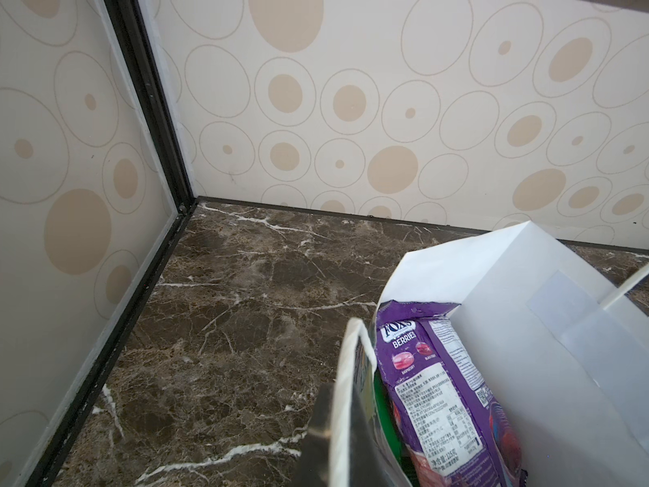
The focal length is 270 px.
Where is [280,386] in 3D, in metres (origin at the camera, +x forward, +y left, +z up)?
(0.364, 0.057, -0.178)

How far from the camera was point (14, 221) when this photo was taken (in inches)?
11.42

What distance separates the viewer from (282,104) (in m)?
0.480

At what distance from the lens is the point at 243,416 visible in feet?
1.113

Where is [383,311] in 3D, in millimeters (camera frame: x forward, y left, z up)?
(223, -49, -53)

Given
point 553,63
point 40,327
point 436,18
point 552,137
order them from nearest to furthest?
point 40,327 < point 436,18 < point 553,63 < point 552,137

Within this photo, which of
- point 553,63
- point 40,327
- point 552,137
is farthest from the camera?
point 552,137

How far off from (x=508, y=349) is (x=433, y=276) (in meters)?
0.102

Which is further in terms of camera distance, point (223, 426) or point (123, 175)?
point (123, 175)

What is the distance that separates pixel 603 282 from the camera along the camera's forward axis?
17.5 centimetres

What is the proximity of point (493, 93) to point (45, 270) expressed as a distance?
680 millimetres

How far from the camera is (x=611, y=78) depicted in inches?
16.77

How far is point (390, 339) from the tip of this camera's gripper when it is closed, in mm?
139

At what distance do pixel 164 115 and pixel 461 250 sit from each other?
1.660 feet

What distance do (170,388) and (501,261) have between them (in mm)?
400

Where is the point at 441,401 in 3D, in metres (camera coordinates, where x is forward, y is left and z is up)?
(0.210, -0.093, -0.117)

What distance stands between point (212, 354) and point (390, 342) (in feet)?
0.893

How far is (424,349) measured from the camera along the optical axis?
0.749 feet

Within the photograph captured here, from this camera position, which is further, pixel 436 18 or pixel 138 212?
pixel 138 212

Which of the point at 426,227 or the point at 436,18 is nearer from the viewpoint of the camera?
the point at 436,18

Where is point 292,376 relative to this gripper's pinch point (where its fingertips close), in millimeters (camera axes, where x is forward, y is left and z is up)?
(280, 47, -119)

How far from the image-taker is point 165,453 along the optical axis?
0.310 metres

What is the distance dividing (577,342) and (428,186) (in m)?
0.441

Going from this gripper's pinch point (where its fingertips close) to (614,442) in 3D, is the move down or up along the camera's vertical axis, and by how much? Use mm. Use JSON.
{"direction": "down", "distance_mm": 71}

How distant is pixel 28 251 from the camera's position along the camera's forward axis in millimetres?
306

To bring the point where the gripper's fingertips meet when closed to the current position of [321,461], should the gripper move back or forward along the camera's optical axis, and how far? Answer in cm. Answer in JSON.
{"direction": "back", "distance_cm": 3.0}

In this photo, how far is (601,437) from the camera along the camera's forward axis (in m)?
0.175
